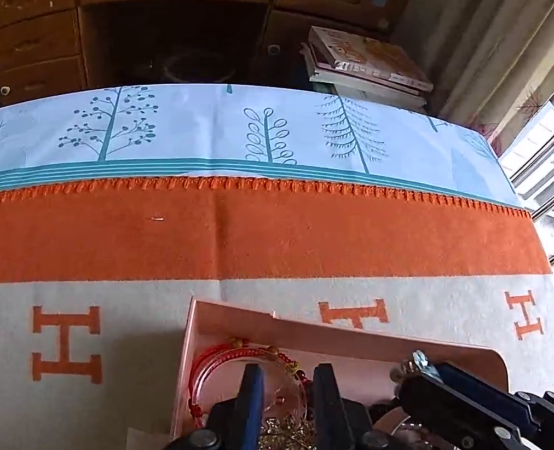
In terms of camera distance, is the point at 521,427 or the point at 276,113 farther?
the point at 276,113

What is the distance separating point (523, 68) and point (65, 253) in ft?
2.183

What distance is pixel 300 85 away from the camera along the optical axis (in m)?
0.740

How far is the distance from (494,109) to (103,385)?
67.6 cm

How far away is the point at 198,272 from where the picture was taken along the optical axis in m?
0.191

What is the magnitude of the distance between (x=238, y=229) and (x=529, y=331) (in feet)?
0.843

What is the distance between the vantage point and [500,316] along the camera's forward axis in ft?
0.727

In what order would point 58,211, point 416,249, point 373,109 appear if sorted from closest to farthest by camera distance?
point 58,211 < point 416,249 < point 373,109

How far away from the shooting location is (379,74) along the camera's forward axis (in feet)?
1.995

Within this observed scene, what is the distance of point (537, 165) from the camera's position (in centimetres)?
62.7

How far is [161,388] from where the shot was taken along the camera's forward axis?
0.494ft

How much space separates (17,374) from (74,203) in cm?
11.6

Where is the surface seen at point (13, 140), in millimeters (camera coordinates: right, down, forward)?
(-227, -87, 222)

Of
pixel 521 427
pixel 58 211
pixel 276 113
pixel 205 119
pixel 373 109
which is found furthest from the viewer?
pixel 373 109

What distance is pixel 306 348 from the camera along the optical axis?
16.9 centimetres

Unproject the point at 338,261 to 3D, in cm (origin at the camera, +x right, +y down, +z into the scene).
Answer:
(4.0, 2.3, 21.5)

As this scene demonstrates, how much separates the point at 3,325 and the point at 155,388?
10.6 centimetres

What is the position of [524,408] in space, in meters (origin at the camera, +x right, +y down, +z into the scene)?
(0.106, 0.071, 0.097)

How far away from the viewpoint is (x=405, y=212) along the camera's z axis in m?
0.254

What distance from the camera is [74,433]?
12.6cm

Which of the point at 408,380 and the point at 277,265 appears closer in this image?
the point at 408,380

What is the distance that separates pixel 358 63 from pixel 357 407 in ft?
2.111

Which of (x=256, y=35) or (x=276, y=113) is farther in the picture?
(x=256, y=35)
